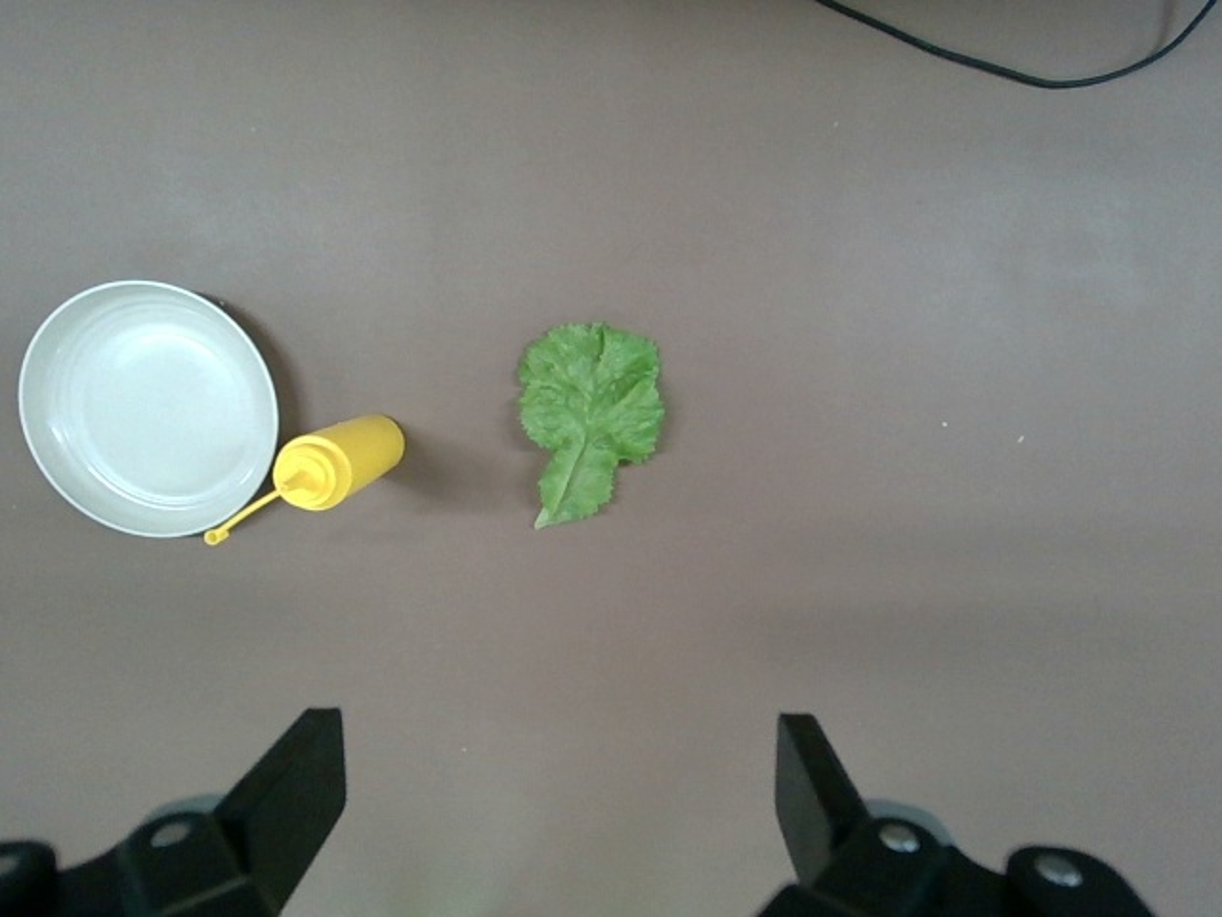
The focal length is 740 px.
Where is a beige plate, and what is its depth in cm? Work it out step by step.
Pixel: (149, 407)
Opposite edges: (20, 409), (277, 409)
Span in the image = 277 - 20 = 257 px
True span ≈ 19.6 cm
Distance from the camera = focal length × true span / span in the image = 740 × 19.6 / 257 = 56.4 cm
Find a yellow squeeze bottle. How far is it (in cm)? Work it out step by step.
Pixel: (340, 465)
Opposite edges: (290, 441), (312, 510)
Span in the image = √((312 - 290)² + (510 - 441)²) = 72 px
True span ≈ 4.4 cm
Distance from the camera = focal length × true span / span in the image = 740 × 4.4 / 72 = 45.2 cm
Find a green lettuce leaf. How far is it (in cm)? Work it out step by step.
Pixel: (590, 411)
Opposite edges: (582, 324), (602, 506)
Span in the image = √((602 - 582)² + (506 - 324)²) = 183 px
True span ≈ 14.2 cm
Distance from the camera = focal length × true span / span in the image = 740 × 14.2 / 183 = 57.4 cm
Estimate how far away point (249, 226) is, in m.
0.565
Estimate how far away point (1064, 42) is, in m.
0.547
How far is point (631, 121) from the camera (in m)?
0.554
